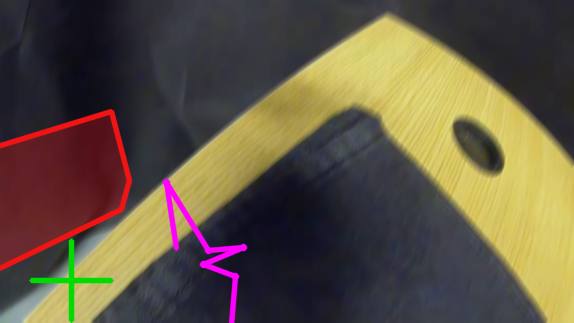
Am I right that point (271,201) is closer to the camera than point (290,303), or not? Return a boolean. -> false
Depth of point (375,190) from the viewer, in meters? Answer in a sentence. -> Relative to the camera, point (375,190) sits at a depth of 0.172 m.
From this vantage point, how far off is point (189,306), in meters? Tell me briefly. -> The camera is separated from point (189,306) by 0.124 m.
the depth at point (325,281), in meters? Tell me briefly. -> The z-distance from the camera to point (325,281) is 0.142 m.
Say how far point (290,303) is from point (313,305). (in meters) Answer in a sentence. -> The real-world distance between point (290,303) and point (313,305) is approximately 0.011 m.
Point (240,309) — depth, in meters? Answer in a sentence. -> From the look of it, point (240,309) is 0.128 m from the camera.
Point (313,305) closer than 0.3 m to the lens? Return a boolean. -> true
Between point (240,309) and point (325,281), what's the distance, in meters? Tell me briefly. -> The 3D distance between point (240,309) and point (325,281) comes to 0.041 m.
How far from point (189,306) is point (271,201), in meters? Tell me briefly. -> The Euclidean distance from point (271,201) to point (189,306) measures 0.067 m.
